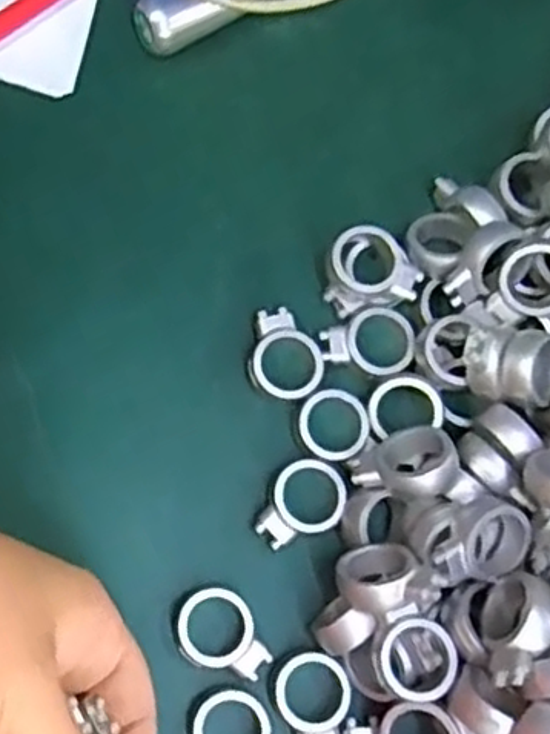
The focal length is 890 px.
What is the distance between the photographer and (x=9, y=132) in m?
0.332

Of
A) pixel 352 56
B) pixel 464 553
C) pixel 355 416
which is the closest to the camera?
pixel 464 553

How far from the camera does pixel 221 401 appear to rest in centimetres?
32.1

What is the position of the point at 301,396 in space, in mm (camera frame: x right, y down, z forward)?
(9, 11, 321)

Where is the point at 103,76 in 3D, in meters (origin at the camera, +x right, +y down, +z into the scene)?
(-0.068, -0.114, 0.344)

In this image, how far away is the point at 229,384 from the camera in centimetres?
32.3

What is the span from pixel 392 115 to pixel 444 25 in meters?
0.050

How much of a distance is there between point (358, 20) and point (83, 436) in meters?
0.198

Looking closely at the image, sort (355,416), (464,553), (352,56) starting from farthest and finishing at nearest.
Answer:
(352,56) > (355,416) > (464,553)

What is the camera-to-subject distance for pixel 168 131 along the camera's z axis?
34.0 cm

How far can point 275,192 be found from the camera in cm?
34.3

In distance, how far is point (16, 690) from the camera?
212 millimetres

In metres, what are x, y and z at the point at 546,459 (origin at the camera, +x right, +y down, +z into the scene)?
(0.087, 0.030, 0.304)

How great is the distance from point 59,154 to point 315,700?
21.9cm

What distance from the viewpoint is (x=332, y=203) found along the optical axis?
1.139ft

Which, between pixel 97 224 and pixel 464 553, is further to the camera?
pixel 97 224

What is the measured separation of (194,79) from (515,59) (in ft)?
0.440

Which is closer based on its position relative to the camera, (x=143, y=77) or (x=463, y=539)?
(x=463, y=539)

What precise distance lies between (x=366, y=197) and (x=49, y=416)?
14.7 centimetres

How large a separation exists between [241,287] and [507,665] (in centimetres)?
15.5

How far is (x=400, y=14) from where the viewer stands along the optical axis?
14.59 inches

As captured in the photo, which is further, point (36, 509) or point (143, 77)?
point (143, 77)

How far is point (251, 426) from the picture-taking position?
321mm
